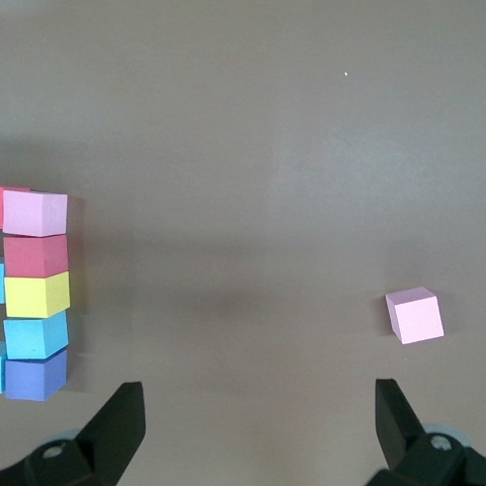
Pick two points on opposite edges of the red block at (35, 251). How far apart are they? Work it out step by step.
Physical size ≈ 5.8 cm
Opposite edges: (35, 237), (36, 276)
Size in pixels = √((36 − 35)² + (276 − 237)²) = 39 px
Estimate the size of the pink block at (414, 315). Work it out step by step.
Physical size ≈ 7.5 cm
Opposite edges: (409, 290), (420, 341)
Size in pixels = √((420 − 409)² + (341 − 290)²) = 52 px
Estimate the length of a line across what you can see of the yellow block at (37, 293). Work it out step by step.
Physical size ≈ 5.7 cm
Opposite edges: (36, 278), (39, 317)
Size in pixels = √((39 − 36)² + (317 − 278)²) = 39 px
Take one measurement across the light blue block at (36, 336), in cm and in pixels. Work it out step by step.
Physical size ≈ 6.0 cm
Opposite edges: (34, 319), (40, 358)
Size in pixels = √((40 − 34)² + (358 − 319)²) = 39 px
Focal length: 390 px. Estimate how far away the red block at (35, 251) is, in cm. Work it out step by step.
Distance = focal length × physical size ÷ size in pixels = 390 × 5.8 ÷ 39 = 58.0 cm
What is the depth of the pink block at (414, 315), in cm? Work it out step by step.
Distance = focal length × physical size ÷ size in pixels = 390 × 7.5 ÷ 52 = 56.2 cm
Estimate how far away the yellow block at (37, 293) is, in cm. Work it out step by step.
Distance = focal length × physical size ÷ size in pixels = 390 × 5.7 ÷ 39 = 57.0 cm
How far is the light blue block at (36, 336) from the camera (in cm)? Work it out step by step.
Distance = focal length × physical size ÷ size in pixels = 390 × 6.0 ÷ 39 = 60.0 cm
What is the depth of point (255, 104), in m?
0.59
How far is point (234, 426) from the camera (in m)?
0.65
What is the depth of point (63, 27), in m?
0.59
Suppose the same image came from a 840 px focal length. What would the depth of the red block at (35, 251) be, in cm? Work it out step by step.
Distance = focal length × physical size ÷ size in pixels = 840 × 5.8 ÷ 39 = 124.9 cm
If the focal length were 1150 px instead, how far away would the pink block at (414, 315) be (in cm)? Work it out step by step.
Distance = focal length × physical size ÷ size in pixels = 1150 × 7.5 ÷ 52 = 165.9 cm
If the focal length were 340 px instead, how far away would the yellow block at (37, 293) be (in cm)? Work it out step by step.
Distance = focal length × physical size ÷ size in pixels = 340 × 5.7 ÷ 39 = 49.7 cm
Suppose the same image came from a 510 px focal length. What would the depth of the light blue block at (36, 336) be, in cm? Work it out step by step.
Distance = focal length × physical size ÷ size in pixels = 510 × 6.0 ÷ 39 = 78.5 cm
